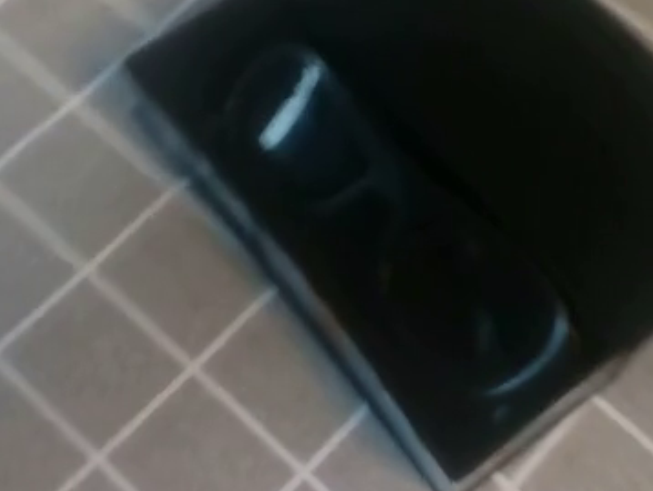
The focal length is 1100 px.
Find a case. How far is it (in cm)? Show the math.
Location: (580, 108)
Edges: (280, 290), (615, 20)
Span in the image = √((615 - 280)² + (290 - 20)²) = 430 px
True span ≈ 13.3 cm
Depth = focal length × true span / span in the image = 1100 × 13.3 / 430 = 34.0 cm
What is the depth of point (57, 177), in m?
0.365
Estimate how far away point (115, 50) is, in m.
0.382
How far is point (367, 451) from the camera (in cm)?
33.3
